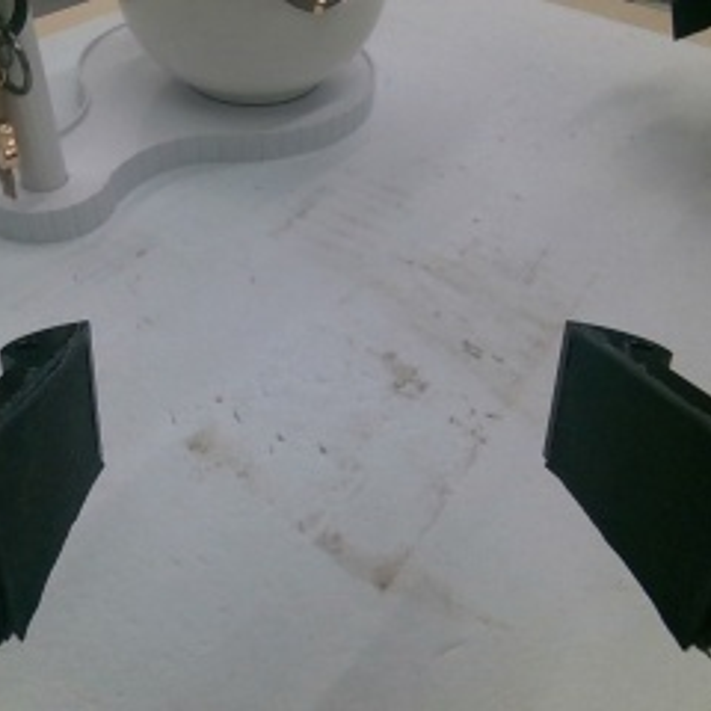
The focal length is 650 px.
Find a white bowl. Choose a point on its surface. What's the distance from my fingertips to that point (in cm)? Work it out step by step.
Where the fingertips would meet: pixel (321, 398), depth ~ 11.4 cm
White bowl: pixel (256, 51), depth ~ 28.8 cm
Ahead = object depth - fingertip depth = 28.8 - 11.4 = 17.4 cm
Right of the fingertips ~ -1.4 cm
Down from the fingertips ~ -14.4 cm
Total distance = sqrt(ahead**2 + right**2 + down**2) = sqrt(17.4**2 + (-1.4)**2 + (-14.4)**2) = 22.6 cm
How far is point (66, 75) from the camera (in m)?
0.370
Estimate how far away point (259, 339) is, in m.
0.237
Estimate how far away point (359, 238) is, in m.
0.282
